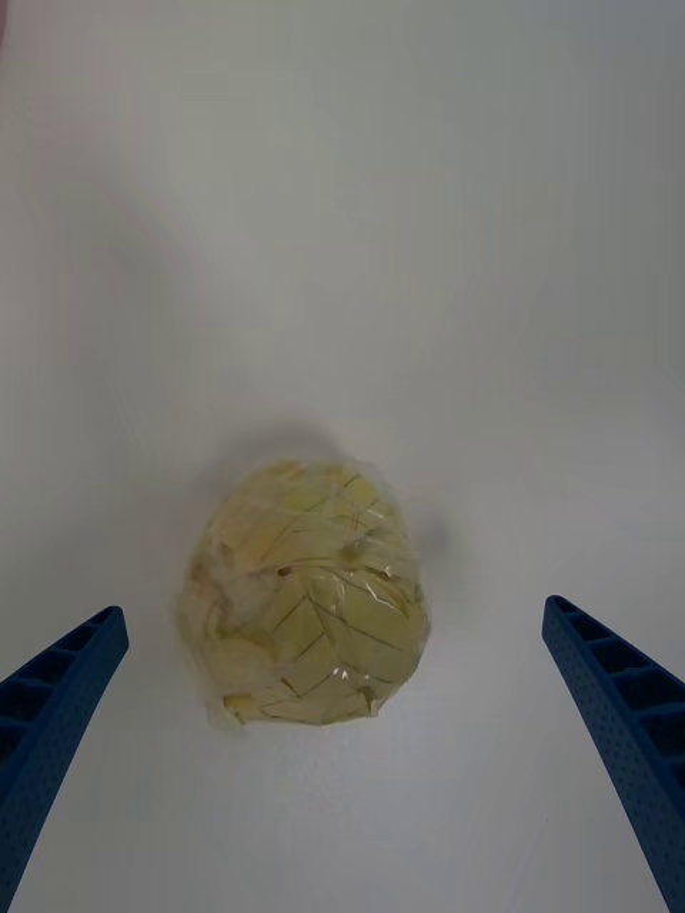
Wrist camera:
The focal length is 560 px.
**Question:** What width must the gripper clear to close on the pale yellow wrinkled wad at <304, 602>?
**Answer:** roughly 0.060 m

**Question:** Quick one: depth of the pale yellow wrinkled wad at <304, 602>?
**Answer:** roughly 0.116 m

